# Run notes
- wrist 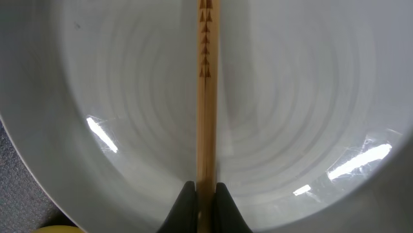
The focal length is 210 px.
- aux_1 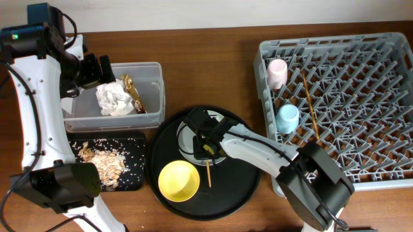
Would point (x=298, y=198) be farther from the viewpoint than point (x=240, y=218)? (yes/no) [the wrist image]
Yes
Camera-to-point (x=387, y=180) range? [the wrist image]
8.6 cm
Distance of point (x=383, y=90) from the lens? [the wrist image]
8.0 cm
